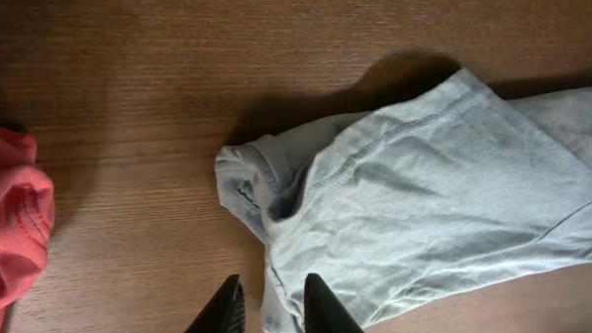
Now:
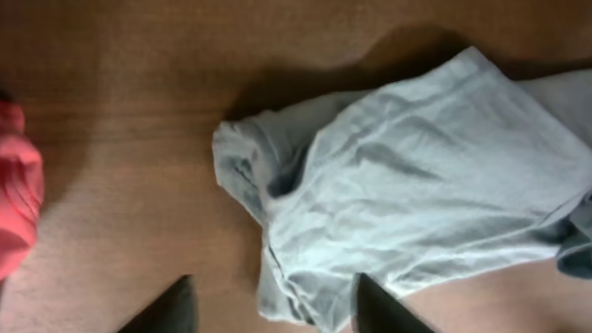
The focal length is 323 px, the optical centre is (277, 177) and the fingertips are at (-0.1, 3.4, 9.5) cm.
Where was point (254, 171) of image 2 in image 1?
[256, 193]
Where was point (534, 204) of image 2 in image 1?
[533, 219]
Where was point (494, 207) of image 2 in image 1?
[493, 222]
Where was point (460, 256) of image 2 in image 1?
[463, 270]
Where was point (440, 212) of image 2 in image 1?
[439, 227]
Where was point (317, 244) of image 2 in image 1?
[319, 262]
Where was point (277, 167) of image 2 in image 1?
[278, 190]
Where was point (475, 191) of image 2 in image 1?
[473, 207]
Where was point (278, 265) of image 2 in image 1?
[281, 283]
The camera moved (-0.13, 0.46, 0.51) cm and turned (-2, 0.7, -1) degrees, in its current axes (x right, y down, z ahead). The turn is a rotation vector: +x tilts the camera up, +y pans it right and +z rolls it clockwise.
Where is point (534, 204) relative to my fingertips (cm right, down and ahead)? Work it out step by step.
Match in image 1: (533, 219)
Lens distortion: small
Without the rotation = (533, 219) rotated by (2, -0.7, 1) degrees = (525, 212)
Shift in x = 525 - 534 = -9 px, too small to triangulate
Estimated depth ≈ 20.3 cm
Right of the camera ≈ 16.4 cm
Down from the camera ≈ 1.8 cm
Offset = (right, down, depth) - fingertips = (16.4, 1.8, 20.3) - (-0.1, 3.4, 9.5) = (16.5, -1.6, 10.8) cm
Between the fingers? no
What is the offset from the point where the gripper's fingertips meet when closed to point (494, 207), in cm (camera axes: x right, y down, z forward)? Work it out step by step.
Match in image 1: (493, 222)
Lens distortion: small
Without the rotation = (493, 222) rotated by (2, -0.7, 1) degrees = (486, 214)
Shift in x = 486 - 494 = -8 px, too small to triangulate
Estimated depth ≈ 20.3 cm
Right of the camera ≈ 13.8 cm
Down from the camera ≈ 1.9 cm
Offset = (right, down, depth) - fingertips = (13.8, 1.9, 20.3) - (-0.1, 3.4, 9.5) = (13.9, -1.5, 10.8) cm
Between the fingers? no
